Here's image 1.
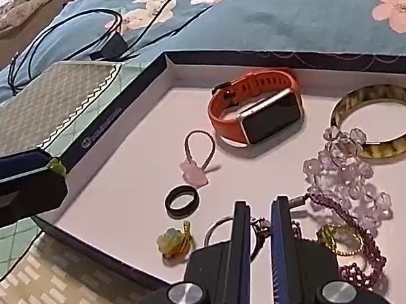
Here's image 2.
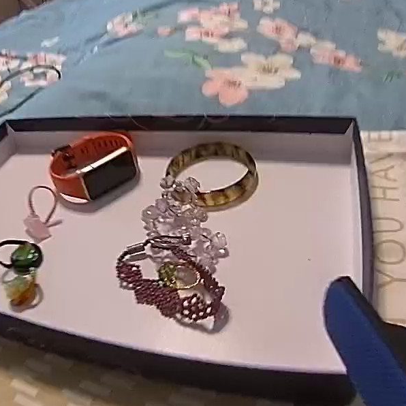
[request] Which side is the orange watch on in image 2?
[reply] left
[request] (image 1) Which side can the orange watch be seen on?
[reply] right
